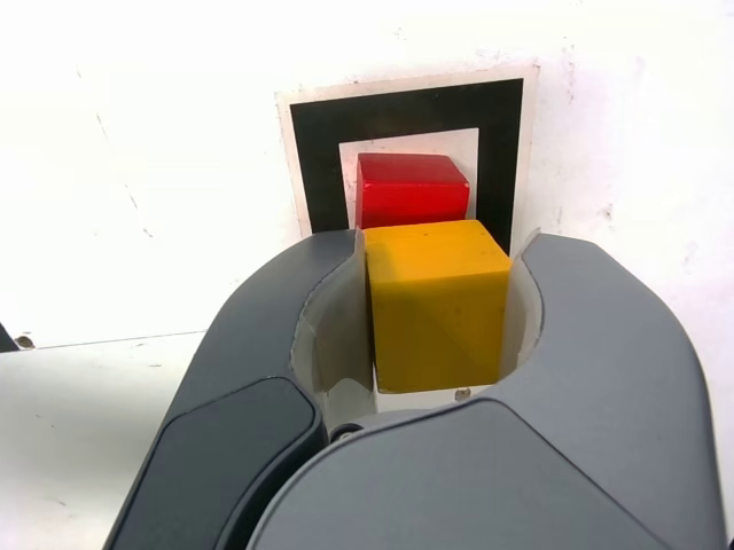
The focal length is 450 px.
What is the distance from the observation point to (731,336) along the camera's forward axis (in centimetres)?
26.7

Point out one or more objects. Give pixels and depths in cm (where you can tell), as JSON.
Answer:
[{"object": "red cube", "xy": [412, 189], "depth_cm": 16.7}, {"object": "yellow cube", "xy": [436, 303]}]

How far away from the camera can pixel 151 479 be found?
6.3 cm

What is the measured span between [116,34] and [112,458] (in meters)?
0.257

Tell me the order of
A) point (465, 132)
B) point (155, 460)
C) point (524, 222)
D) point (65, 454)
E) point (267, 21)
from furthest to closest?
point (65, 454) → point (524, 222) → point (465, 132) → point (267, 21) → point (155, 460)

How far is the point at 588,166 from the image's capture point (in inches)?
8.14

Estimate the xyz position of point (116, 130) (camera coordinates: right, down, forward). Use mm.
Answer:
(-103, -61, 186)

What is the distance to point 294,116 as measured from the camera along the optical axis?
0.188 m

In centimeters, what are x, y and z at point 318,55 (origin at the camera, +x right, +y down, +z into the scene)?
(-1.8, -8.7, 17.6)

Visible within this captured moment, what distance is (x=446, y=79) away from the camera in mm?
184

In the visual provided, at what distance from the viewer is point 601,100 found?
191 millimetres

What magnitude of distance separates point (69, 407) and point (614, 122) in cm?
33.1

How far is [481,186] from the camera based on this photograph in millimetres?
209

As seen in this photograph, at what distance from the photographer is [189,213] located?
8.17 inches

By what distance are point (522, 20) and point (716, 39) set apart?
8.2 centimetres

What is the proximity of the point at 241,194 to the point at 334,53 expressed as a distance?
0.239 ft

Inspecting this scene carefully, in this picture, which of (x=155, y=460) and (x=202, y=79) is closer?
(x=155, y=460)

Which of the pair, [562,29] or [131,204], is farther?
[131,204]
